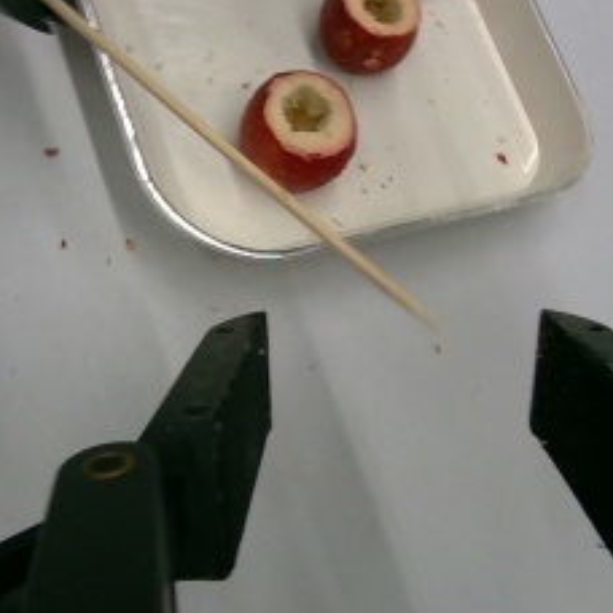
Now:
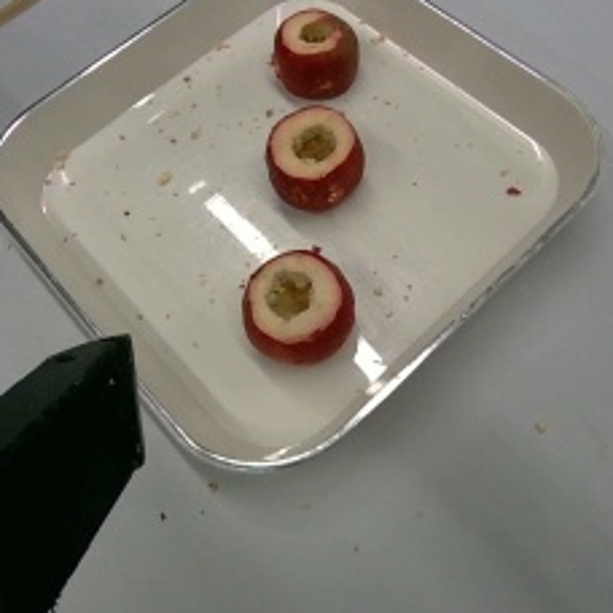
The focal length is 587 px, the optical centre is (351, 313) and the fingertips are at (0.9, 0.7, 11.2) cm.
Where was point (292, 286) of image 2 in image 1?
[305, 108]
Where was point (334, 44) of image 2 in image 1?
out of view
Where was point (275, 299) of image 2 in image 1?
[288, 108]
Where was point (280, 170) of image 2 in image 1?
[343, 5]
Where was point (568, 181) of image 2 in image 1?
[547, 174]
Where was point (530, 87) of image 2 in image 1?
[557, 87]
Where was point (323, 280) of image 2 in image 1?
[341, 118]
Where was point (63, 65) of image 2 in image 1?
out of view
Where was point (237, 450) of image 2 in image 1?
[179, 218]
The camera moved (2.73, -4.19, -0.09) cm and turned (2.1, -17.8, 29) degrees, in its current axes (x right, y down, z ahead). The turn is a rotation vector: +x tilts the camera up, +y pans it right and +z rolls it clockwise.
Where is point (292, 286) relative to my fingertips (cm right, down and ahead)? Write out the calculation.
Same point in image 1: (305, 108)
Lens distortion: small
Without the rotation = (305, 108) rotated by (-2.1, 17.8, -29) degrees = (393, 134)
Parallax in y = 134 - 286 = -152 px
Pixels from centre = 134 - 313 = -179 px
Depth = (focal length * move down - pixels from centre * move ahead) / parallax = (587 * (-4.19) - (-179) * (-0.09)) / (-152) = (-2459.53 - 16.11) / (-152) = -2475.64 / (-152) = 16.3 cm
Right of the camera = (x - centre x) * depth / focal length = (292 - 351) * 16.3 / 587 = -1.6 cm
Down from the camera = (y - centre y) * depth / focal length = (286 - 313) * 16.3 / 587 = -0.7 cm
Offset = (right, down, depth) - fingertips = (-1.6, -0.7, 16.3) - (0.9, 0.7, 11.2) = (-2.5, -1.4, 5.1) cm
If I closed now, would that point be between the fingertips? no
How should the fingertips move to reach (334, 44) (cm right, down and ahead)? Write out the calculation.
Same point in image 1: out of view, so can't triangulate
Estimated depth ~ 19.0 cm
Right of the camera = (x - centre x) * depth / focal length = (334 - 351) * 19.0 / 587 = -0.6 cm
Down from the camera = (y - centre y) * depth / focal length = (44 - 313) * 19.0 / 587 = -8.7 cm
Offset = (right, down, depth) - fingertips = (-0.6, -8.7, 19.0) - (0.9, 0.7, 11.2) = (-1.5, -9.4, 7.8) cm
If I closed now, would that point be between the fingertips? no
